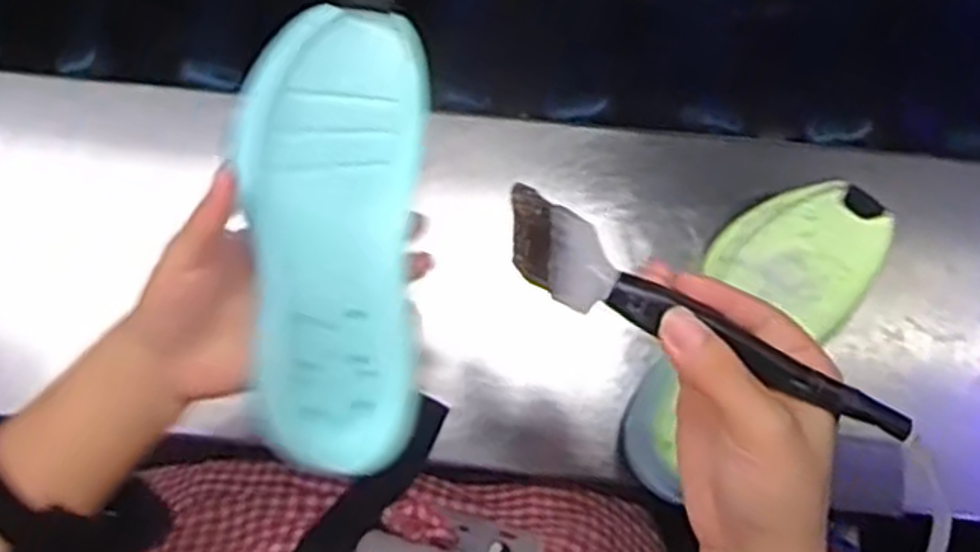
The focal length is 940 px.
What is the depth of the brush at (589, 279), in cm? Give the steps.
Opposite edges: (511, 196), (905, 441)
Real size across the line of sight ≈ 18.0 cm
Size in the image = √((905 − 511)² + (441 − 196)²) = 464 px
Distance = focal length × real size ÷ size in the image = 940 × 18.0 ÷ 464 = 36.5 cm
